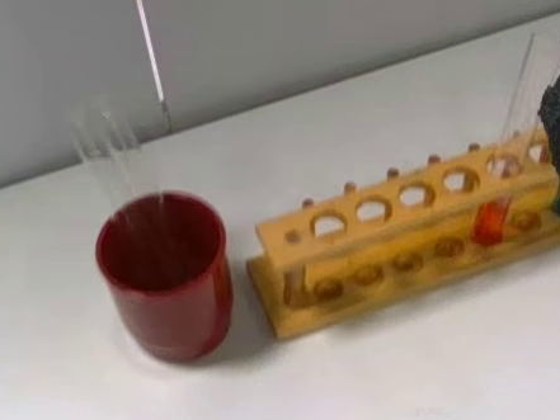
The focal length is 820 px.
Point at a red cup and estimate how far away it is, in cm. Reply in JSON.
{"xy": [163, 237], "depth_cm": 55.3}
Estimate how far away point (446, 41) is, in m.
0.715
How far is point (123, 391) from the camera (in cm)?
54.1
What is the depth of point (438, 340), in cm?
52.6
